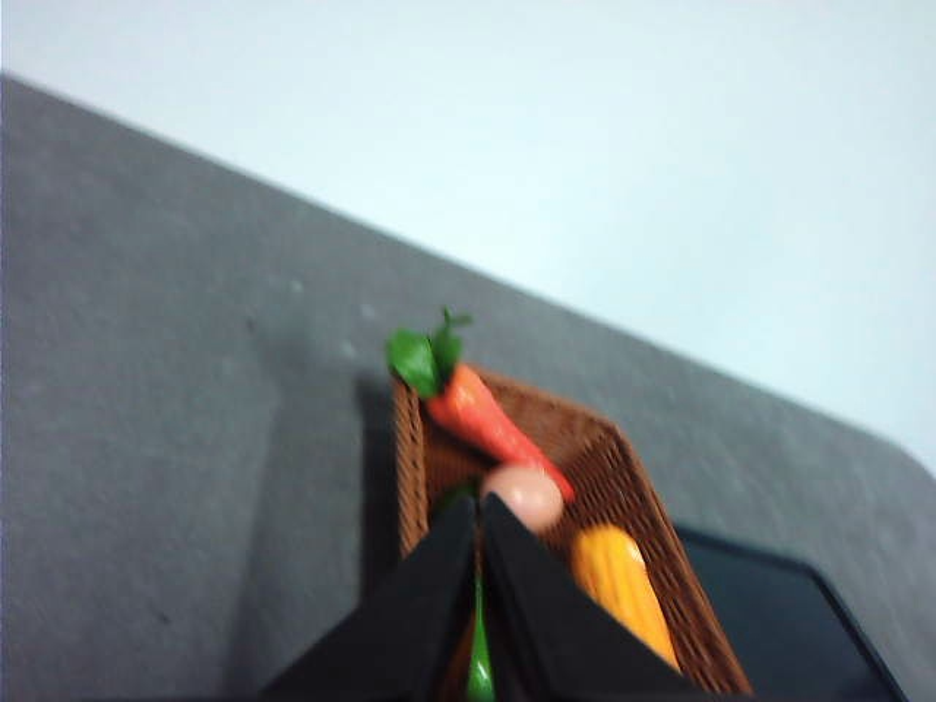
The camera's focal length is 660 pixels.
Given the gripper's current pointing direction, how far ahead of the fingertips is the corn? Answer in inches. 8.4
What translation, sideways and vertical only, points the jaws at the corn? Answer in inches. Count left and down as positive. (-2.9, 7.2)
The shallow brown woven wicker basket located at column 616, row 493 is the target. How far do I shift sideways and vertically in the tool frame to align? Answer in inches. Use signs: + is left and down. (-3.9, 7.7)
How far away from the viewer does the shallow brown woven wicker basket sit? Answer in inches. 19.0
